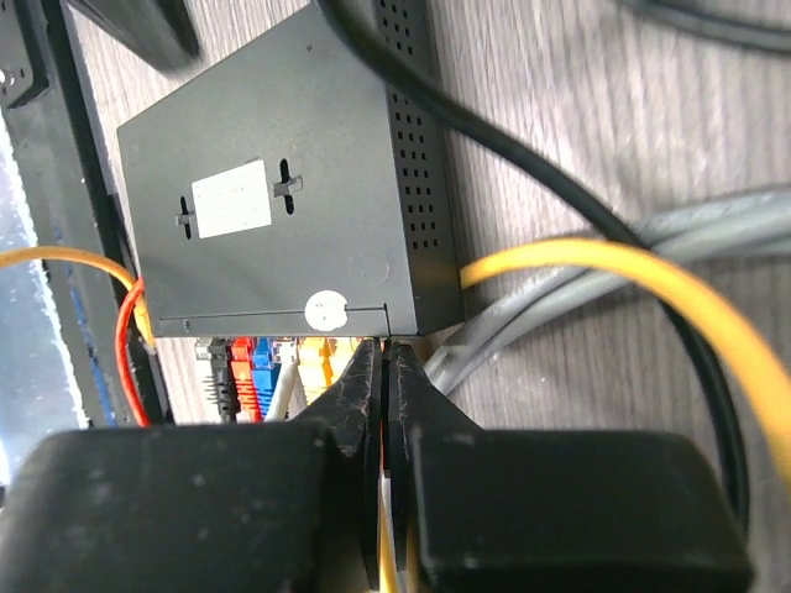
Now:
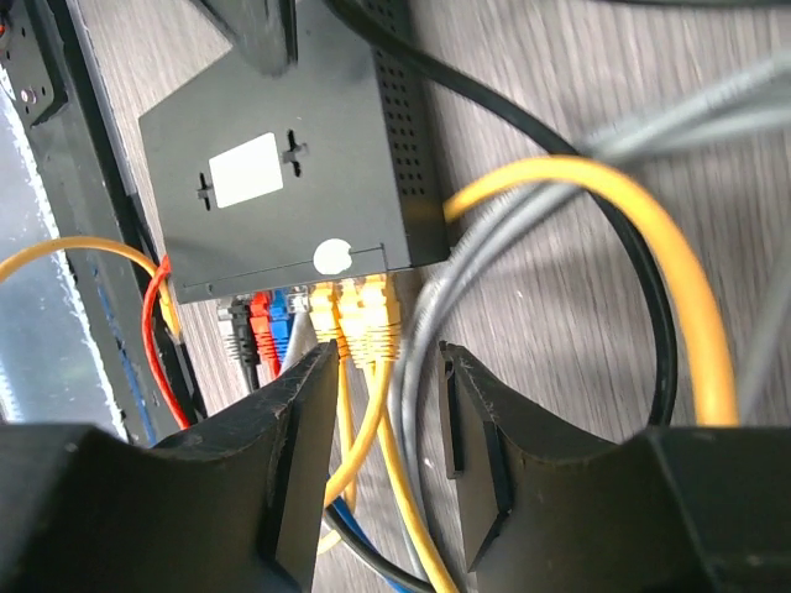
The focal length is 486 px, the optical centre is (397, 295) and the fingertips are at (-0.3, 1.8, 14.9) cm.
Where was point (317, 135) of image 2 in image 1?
[314, 169]
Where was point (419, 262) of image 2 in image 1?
[428, 330]
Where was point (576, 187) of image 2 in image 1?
[632, 281]
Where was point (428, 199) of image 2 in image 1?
[442, 256]
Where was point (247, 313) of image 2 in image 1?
[228, 355]
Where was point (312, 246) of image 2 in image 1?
[303, 295]
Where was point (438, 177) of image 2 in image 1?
[457, 231]
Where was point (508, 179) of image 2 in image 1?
[545, 257]
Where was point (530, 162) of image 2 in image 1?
[578, 244]
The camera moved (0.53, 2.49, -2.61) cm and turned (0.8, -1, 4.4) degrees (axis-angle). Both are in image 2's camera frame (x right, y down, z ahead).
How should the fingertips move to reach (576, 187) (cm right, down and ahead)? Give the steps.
Match in image 1: (632, 281)
Lens distortion: small
Corrected for the turn = (632, 281) rotated by (-0.8, 1, -4.4) degrees = (641, 269)
Shift in y = 269 - 187 = 82 px
Pixels from centre = 269 - 295 = -26 px
Depth = (focal length × move down - pixels from centre × move ahead) / shift = (486 × 2.49 - (-26) × (-2.61)) / 82 = (1210.14 - 67.86) / 82 = 1142.28 / 82 = 13.9 cm
Right of the camera = (x - centre x) × depth / focal length = (576 - 397) × 13.9 / 486 = 5.1 cm
Down from the camera = (y - centre y) × depth / focal length = (187 - 295) × 13.9 / 486 = -3.1 cm
Offset = (right, down, depth) - fingertips = (5.1, -3.1, 13.9) - (-0.3, 1.8, 14.9) = (5.4, -4.9, -1.0) cm
Between the fingers? no
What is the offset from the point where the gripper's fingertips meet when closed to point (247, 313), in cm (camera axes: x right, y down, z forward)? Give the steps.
Match in image 1: (228, 355)
Lens distortion: small
Corrected for the turn = (228, 355) rotated by (-0.8, 1, -4.4) degrees = (242, 374)
Shift in y = 374 - 313 = 61 px
Pixels from centre = 374 - 295 = 79 px
Depth = (focal length × move down - pixels from centre × move ahead) / shift = (486 × 2.49 - 79 × (-2.61)) / 61 = (1210.14 - (-206.19)) / 61 = 1416.33 / 61 = 23.2 cm
Right of the camera = (x - centre x) × depth / focal length = (247 - 397) × 23.2 / 486 = -7.2 cm
Down from the camera = (y - centre y) × depth / focal length = (313 - 295) × 23.2 / 486 = 0.9 cm
Offset = (right, down, depth) - fingertips = (-7.2, 0.9, 23.2) - (-0.3, 1.8, 14.9) = (-6.9, -0.9, 8.3) cm
Between the fingers? no
